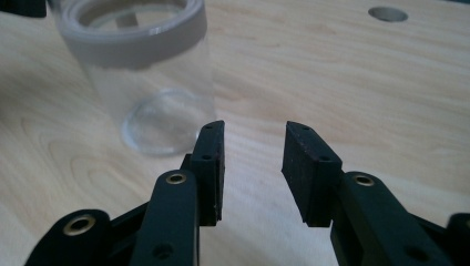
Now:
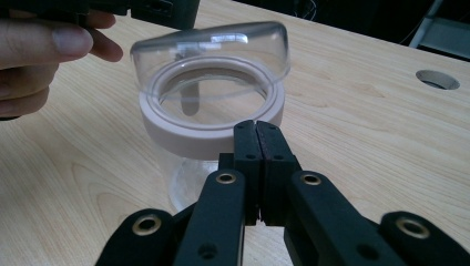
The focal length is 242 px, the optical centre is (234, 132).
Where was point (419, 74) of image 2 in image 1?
[372, 12]
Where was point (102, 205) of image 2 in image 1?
[54, 151]
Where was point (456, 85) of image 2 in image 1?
[404, 18]
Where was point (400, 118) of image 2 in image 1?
[349, 49]
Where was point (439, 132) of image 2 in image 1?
[384, 58]
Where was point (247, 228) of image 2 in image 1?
hidden
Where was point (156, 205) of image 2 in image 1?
[108, 146]
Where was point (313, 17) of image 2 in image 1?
out of view
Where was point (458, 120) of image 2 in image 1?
[402, 46]
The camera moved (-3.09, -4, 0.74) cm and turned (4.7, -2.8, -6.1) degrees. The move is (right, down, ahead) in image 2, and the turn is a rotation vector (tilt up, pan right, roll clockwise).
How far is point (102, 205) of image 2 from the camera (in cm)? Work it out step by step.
Same point in image 1: (54, 151)
Lens distortion: small
Without the rotation = (54, 151) rotated by (-4.7, 2.8, 6.1) degrees = (69, 152)
Shift in y = 152 - 205 = -53 px
Pixels from centre = 152 - 132 = 20 px
Depth = (focal length · move down - pixels from centre · move ahead) / shift = (242 · (-4) - 20 · 0.74) / (-53) = (-968 - 14.8) / (-53) = -982.8 / (-53) = 18.5 cm
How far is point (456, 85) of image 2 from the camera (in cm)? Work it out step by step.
Same point in image 1: (404, 18)
Lens distortion: small
Without the rotation = (404, 18) rotated by (-4.7, 2.8, 6.1) degrees = (427, 57)
Shift in x = 427 - 456 = -29 px
Pixels from centre = 427 - 234 = 193 px
Depth = (focal length · move right - pixels from centre · move ahead) / shift = (242 · (-3.09) - 193 · 0.74) / (-29) = (-747.78 - 142.82) / (-29) = -890.6 / (-29) = 30.7 cm
